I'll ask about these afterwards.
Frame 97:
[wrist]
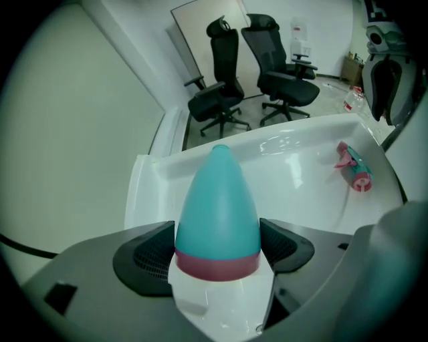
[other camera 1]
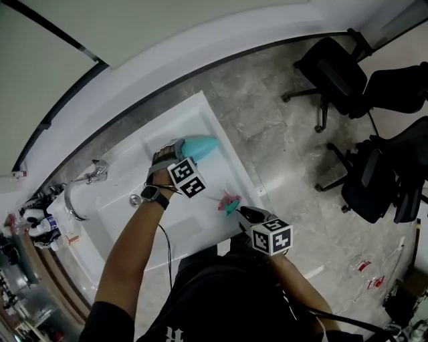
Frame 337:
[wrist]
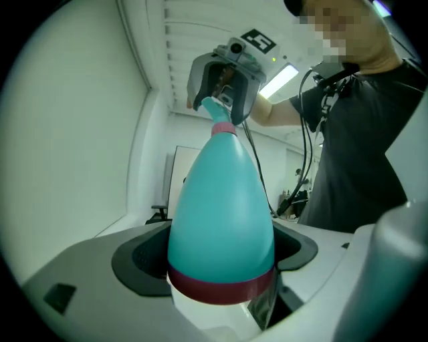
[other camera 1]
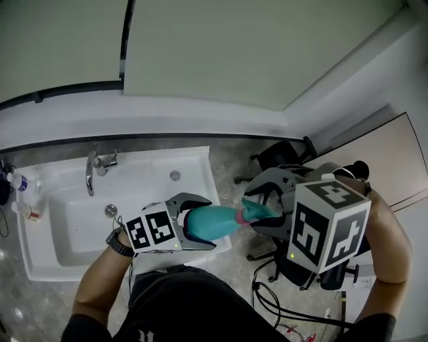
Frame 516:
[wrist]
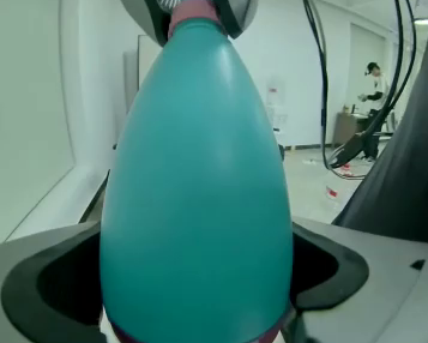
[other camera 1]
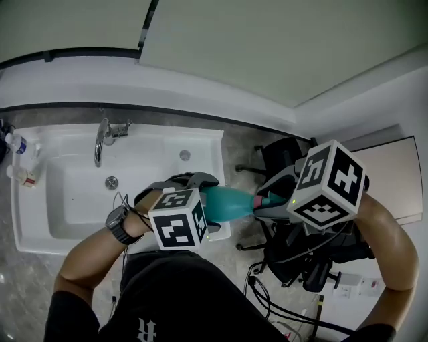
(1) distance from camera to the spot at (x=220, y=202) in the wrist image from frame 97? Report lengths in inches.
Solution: 3 in
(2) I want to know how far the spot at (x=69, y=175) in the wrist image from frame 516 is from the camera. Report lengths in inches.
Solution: 55 in
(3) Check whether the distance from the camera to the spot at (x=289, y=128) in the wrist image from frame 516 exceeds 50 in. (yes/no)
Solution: Yes
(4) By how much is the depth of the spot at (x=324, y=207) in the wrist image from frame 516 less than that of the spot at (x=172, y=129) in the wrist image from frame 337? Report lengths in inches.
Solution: 20 in
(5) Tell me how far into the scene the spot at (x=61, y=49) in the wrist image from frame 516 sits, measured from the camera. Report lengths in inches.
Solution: 41 in
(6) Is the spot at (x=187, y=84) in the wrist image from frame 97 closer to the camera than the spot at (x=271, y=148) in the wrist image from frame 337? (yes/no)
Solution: Yes
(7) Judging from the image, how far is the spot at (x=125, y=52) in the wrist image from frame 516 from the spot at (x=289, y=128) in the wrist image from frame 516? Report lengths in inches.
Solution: 111 in
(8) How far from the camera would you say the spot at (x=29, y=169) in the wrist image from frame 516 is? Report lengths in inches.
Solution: 36 in
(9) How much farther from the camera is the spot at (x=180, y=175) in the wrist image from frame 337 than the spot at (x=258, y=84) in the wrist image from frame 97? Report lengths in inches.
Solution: 50 in
